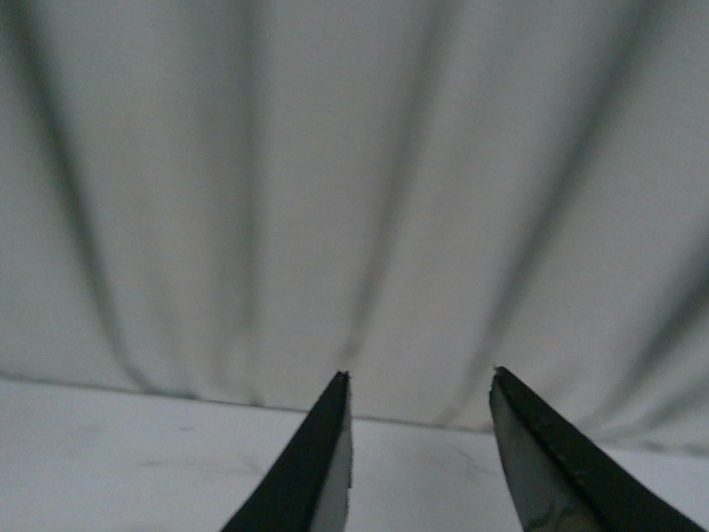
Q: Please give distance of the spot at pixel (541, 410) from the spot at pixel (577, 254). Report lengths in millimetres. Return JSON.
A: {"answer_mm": 201}
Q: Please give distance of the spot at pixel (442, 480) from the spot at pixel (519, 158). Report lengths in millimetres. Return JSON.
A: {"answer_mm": 292}
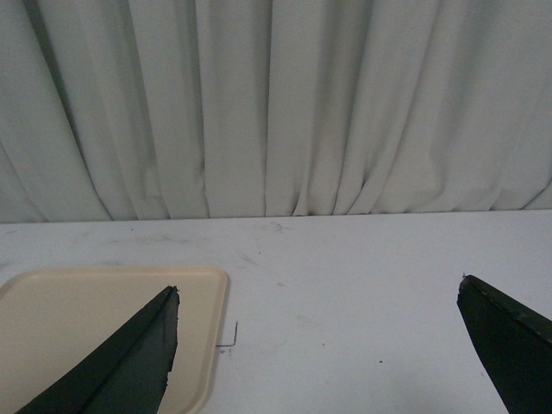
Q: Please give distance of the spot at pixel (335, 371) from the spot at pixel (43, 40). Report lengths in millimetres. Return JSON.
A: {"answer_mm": 550}
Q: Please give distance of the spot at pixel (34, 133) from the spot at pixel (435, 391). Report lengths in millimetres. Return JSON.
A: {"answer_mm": 609}
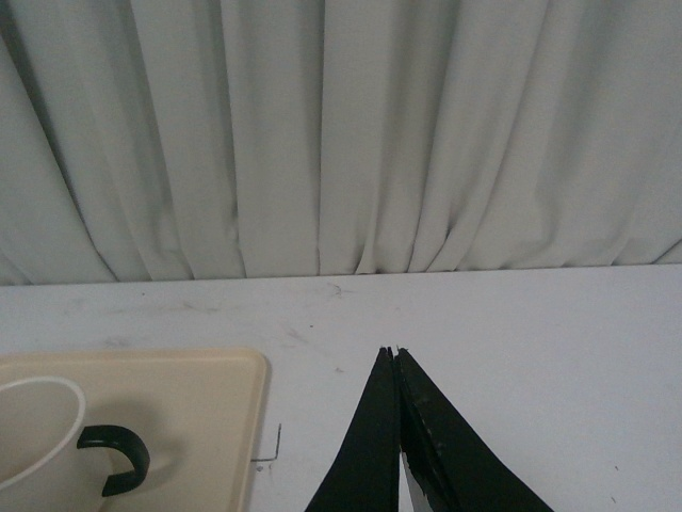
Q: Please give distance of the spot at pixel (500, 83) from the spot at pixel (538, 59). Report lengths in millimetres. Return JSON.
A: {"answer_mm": 45}
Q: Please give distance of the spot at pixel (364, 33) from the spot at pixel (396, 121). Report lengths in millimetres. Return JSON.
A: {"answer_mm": 99}
